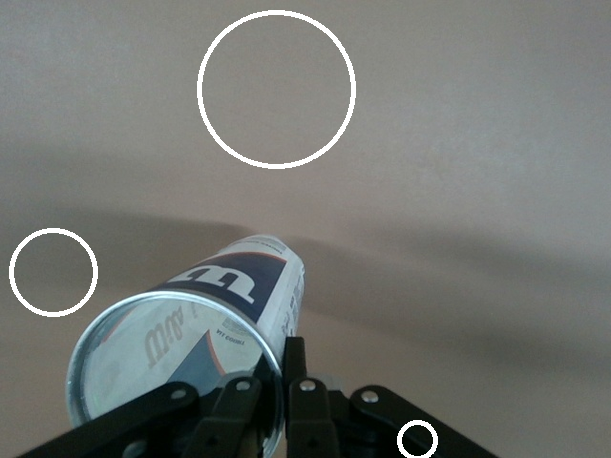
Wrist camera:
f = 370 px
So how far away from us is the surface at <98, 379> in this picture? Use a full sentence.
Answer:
The surface at <98, 379> sits 14.5 cm from the camera.
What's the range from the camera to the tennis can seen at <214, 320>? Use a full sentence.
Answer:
The tennis can seen at <214, 320> has a depth from the camera of 21.4 cm.
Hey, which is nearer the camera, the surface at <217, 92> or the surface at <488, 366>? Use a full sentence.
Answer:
Between the surface at <217, 92> and the surface at <488, 366>, the one that comes first in depth is the surface at <217, 92>.
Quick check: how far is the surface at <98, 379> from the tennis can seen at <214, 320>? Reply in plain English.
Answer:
Straight-line distance, the surface at <98, 379> to the tennis can seen at <214, 320>: 7.5 cm.
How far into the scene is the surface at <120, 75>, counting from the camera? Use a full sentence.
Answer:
Looking through the camera, the surface at <120, 75> is about 32.9 cm away.
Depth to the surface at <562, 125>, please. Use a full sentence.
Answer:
The distance from the camera to the surface at <562, 125> is 38.4 cm.
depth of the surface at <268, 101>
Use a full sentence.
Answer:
Along the camera's viewing axis, the surface at <268, 101> is 34.9 cm out.
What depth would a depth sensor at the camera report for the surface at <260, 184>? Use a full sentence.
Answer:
From the viewpoint of this photo, the surface at <260, 184> is 36.4 cm away.
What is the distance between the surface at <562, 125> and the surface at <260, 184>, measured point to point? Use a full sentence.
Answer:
The distance from the surface at <562, 125> to the surface at <260, 184> is 32.1 cm.
